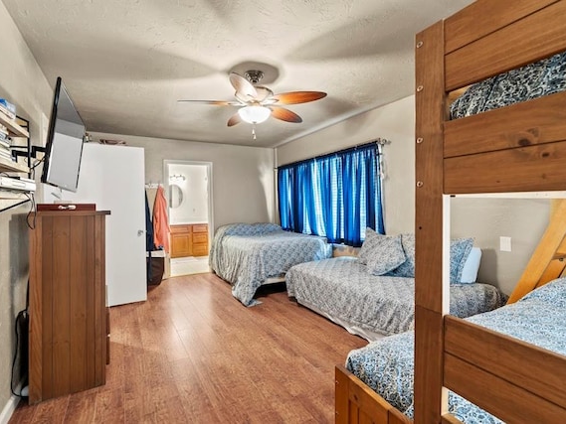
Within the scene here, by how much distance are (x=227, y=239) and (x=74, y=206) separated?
2.83m

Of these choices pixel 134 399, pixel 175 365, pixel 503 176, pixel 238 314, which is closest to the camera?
pixel 503 176

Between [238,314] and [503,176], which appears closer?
[503,176]

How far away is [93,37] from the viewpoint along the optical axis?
1.98 m

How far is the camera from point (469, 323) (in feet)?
2.64

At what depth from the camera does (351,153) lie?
4025mm

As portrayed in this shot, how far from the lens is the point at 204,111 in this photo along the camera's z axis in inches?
142

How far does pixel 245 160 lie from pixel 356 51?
370cm

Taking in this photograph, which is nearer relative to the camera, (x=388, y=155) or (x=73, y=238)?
(x=73, y=238)

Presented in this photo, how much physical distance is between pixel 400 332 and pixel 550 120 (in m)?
2.08

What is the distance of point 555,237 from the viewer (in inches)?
82.3

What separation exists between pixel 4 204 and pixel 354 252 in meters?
3.70

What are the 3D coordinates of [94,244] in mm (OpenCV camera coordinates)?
(-1339, 233, 2052)

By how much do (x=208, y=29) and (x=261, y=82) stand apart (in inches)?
36.1

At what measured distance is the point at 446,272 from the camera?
852 millimetres

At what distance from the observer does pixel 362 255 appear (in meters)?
3.52

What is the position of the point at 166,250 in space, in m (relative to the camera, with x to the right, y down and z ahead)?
(-1.93, 0.64, 4.83)

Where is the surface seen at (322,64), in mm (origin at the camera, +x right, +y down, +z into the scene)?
(331, -1245, 2492)

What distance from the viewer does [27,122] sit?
179 cm

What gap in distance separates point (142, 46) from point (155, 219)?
3.03m

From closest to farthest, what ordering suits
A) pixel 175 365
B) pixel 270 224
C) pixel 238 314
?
pixel 175 365, pixel 238 314, pixel 270 224

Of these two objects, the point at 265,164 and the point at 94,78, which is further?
the point at 265,164

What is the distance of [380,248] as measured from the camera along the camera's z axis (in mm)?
3236
